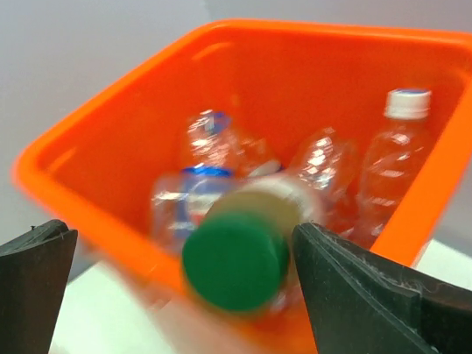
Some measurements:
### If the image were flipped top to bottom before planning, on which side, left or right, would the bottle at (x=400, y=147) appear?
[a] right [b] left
a

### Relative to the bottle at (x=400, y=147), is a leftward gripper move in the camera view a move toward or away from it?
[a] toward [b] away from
b

